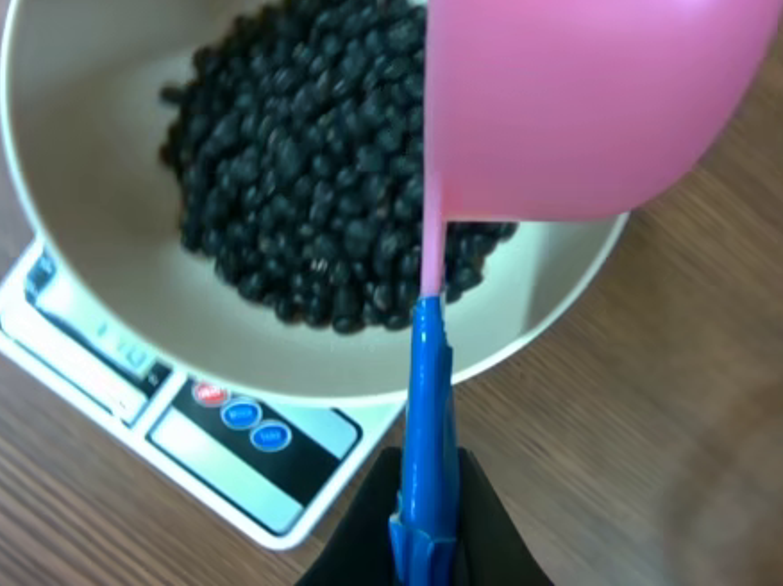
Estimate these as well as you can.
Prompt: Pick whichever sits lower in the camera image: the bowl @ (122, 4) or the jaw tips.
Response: the jaw tips

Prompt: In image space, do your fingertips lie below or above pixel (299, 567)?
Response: above

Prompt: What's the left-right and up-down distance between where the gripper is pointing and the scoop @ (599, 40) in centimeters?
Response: right: 2.3 centimeters, then up: 6.6 centimeters

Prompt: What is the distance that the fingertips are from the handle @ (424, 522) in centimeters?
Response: approx. 3.0 centimeters

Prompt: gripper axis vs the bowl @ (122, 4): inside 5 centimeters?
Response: no

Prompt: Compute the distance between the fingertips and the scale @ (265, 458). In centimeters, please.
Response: approx. 14.8 centimeters

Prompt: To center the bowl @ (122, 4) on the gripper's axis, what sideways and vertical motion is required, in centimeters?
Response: left: 9.3 centimeters, then up: 7.0 centimeters

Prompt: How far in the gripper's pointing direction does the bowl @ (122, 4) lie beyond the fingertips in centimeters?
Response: approx. 11.8 centimeters

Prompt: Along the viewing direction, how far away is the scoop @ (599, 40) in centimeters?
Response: approx. 7.8 centimeters

